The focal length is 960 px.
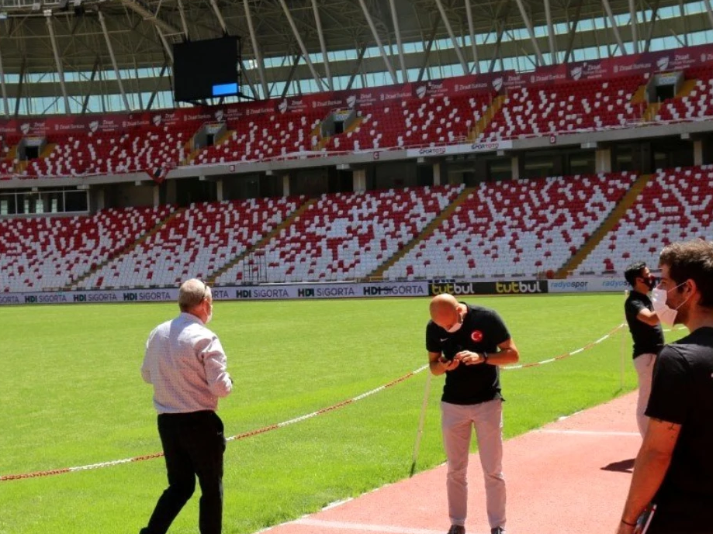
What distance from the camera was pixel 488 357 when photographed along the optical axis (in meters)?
7.12

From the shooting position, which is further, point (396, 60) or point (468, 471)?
point (396, 60)

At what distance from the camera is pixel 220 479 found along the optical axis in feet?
22.3

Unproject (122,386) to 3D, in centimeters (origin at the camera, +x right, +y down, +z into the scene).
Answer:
(-434, 222, 1797)

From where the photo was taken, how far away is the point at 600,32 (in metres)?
64.1

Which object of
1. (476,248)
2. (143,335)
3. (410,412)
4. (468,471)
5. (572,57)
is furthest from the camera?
(572,57)

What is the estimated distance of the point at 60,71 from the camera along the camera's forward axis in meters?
72.3

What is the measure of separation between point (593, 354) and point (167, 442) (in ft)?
49.0

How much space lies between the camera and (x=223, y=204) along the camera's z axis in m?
69.5

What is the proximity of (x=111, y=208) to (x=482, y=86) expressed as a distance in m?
31.2

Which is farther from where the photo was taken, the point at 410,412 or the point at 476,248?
the point at 476,248

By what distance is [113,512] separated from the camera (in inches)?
341

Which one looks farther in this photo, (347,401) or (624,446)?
(347,401)

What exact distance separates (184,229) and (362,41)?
1841 cm

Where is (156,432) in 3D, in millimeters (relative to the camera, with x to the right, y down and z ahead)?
(-2647, 2198, 12768)

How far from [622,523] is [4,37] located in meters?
77.0

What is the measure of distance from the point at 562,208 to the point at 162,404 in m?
50.9

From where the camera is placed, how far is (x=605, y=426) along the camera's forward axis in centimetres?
1216

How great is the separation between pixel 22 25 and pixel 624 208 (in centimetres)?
4723

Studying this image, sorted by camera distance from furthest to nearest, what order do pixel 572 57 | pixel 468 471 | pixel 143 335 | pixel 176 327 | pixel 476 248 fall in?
pixel 572 57, pixel 476 248, pixel 143 335, pixel 468 471, pixel 176 327

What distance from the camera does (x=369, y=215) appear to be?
62130mm

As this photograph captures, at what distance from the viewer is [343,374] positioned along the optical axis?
60.8 feet

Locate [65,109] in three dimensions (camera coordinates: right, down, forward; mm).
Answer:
(-22417, -12132, 75219)
